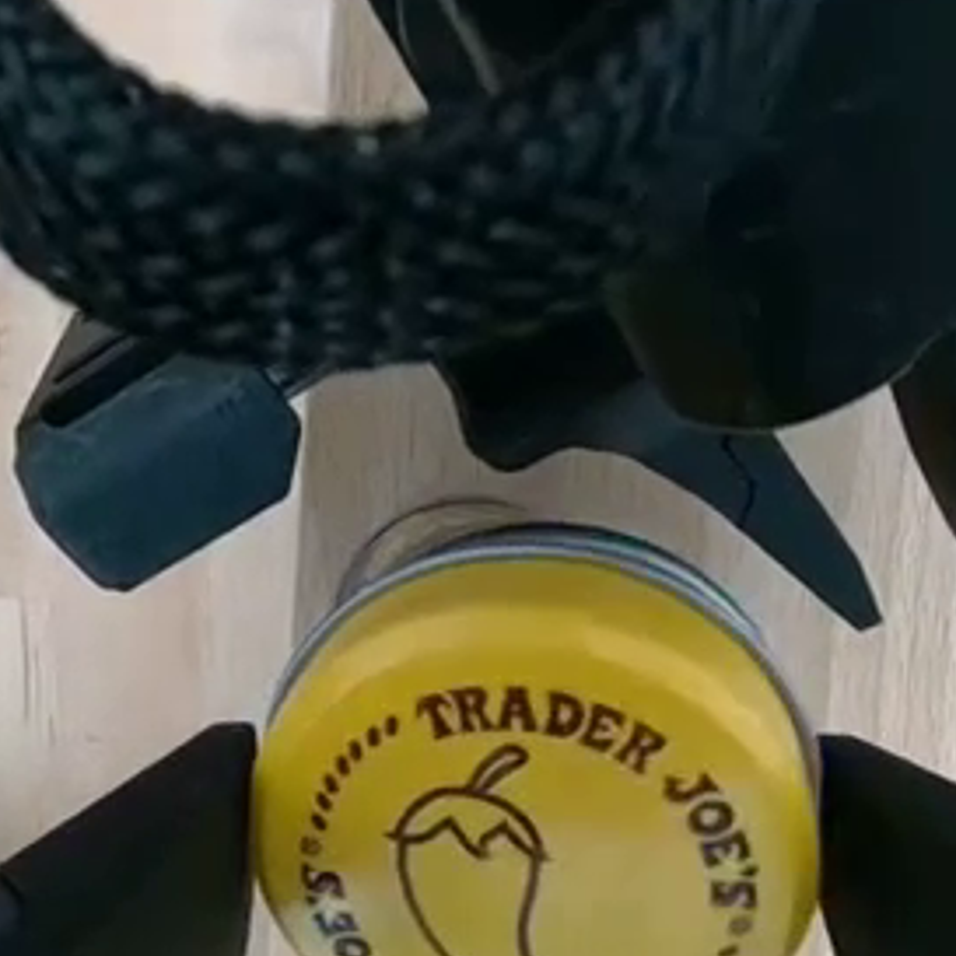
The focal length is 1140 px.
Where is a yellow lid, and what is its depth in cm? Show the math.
Pixel: (537, 838)
Edges: (257, 815), (814, 815)
Span in the image = 814 - 257 = 557 px
True span ≈ 4.6 cm
Depth = focal length · true span / span in the image = 1140 · 4.6 / 557 = 9.4 cm
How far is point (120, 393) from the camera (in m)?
0.132
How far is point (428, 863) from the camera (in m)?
0.095
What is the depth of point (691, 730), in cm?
8.9
